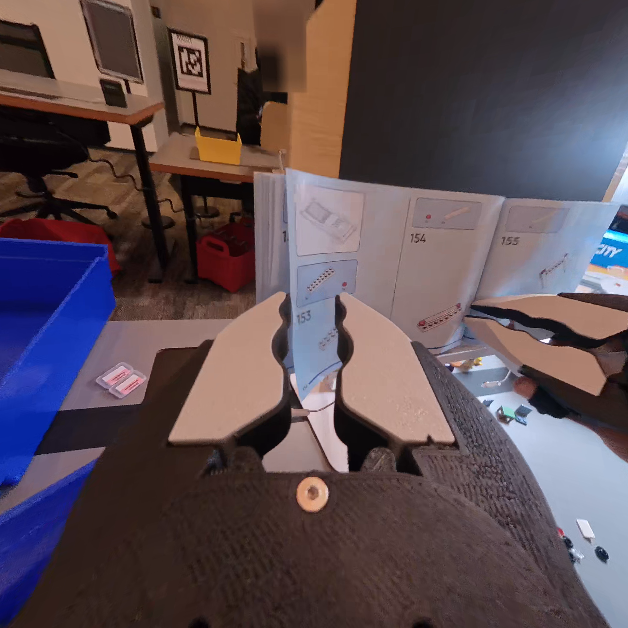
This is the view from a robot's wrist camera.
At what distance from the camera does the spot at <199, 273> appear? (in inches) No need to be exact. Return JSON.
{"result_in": 66}
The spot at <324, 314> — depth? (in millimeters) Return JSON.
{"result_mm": 175}
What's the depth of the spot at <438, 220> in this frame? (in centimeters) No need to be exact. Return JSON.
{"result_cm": 18}
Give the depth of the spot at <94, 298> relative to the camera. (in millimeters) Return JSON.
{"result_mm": 352}
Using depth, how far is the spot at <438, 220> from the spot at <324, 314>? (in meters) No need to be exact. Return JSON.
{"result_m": 0.10}
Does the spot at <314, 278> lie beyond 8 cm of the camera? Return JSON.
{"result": true}
